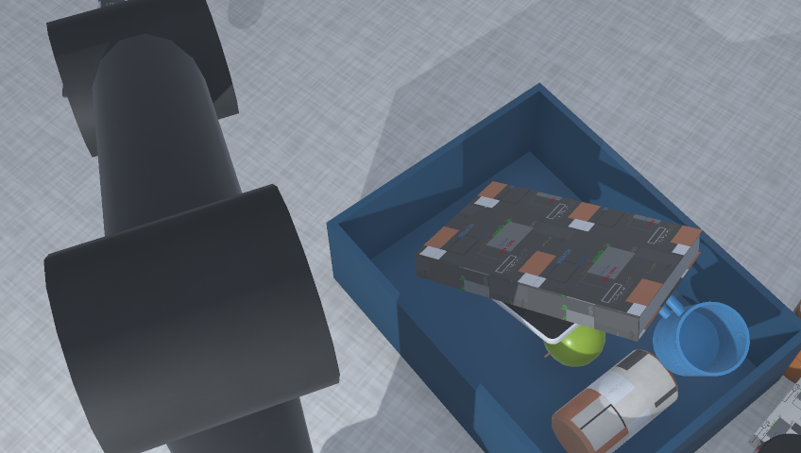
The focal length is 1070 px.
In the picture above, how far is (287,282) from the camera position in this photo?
17.24 inches

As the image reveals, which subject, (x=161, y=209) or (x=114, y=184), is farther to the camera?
(x=114, y=184)

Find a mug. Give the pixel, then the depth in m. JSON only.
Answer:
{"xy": [700, 339], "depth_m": 1.091}

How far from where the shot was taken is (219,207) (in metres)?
0.461

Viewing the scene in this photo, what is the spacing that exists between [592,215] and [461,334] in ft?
0.659

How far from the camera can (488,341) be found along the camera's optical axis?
1.180 m

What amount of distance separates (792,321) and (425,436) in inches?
15.24

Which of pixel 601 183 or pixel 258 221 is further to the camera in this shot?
pixel 601 183

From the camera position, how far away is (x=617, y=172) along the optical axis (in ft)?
3.845

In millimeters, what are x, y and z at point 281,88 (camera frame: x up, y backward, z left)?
(177, -1372, 151)

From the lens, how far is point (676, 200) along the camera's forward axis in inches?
50.24

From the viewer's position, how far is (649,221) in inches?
42.75

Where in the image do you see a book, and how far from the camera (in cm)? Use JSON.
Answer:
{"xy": [562, 258], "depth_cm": 104.2}

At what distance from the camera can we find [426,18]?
1431mm

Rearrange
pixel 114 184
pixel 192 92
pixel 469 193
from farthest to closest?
pixel 469 193, pixel 192 92, pixel 114 184

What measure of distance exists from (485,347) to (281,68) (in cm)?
47.0

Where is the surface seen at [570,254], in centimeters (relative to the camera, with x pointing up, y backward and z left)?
(-2.7, -104.7, -16.6)

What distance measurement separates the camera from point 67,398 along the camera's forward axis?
3.784 feet

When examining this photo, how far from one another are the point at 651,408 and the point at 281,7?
2.390 feet
